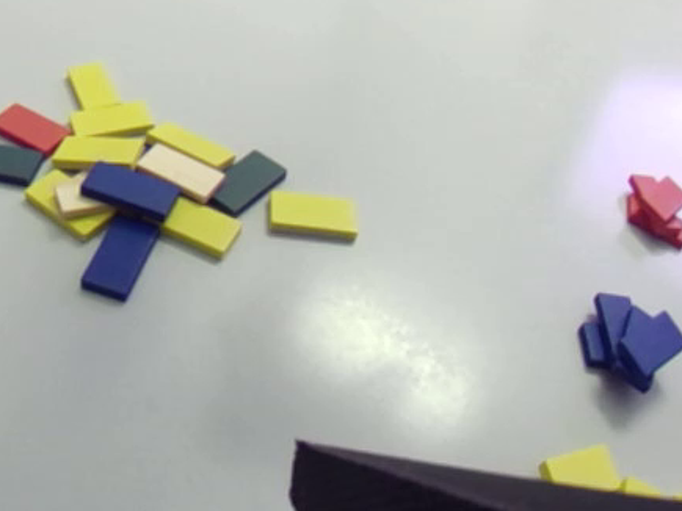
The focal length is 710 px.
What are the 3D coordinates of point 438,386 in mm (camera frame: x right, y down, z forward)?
(43, 54, 299)

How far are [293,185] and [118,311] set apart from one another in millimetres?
115

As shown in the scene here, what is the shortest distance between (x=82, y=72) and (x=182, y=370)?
198 millimetres

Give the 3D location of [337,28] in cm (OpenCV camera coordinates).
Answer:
(0.5, -15.0, 46.6)

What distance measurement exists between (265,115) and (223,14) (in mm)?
108

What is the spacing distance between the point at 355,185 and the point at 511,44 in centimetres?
22.3

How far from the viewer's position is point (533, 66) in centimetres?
49.3

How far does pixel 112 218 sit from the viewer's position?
0.312m

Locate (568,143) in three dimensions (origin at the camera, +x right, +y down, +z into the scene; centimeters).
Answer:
(15.1, -6.9, 44.1)

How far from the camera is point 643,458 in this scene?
302 millimetres

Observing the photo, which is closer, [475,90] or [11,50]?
[11,50]

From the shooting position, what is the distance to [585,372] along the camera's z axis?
0.325 meters

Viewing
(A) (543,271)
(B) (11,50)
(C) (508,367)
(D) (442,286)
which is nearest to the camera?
(C) (508,367)

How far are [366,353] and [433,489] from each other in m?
0.219

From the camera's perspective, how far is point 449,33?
0.496 metres

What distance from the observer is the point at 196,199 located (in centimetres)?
32.7

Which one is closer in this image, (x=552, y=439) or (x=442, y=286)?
(x=552, y=439)

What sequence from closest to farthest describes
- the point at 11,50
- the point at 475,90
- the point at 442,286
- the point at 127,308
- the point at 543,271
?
the point at 127,308 → the point at 442,286 → the point at 543,271 → the point at 11,50 → the point at 475,90

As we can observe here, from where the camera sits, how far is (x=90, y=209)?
1.000 feet

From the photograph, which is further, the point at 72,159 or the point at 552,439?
the point at 72,159

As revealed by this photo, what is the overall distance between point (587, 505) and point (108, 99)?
13.73 inches

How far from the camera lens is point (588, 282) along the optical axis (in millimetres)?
362

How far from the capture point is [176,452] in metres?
0.251
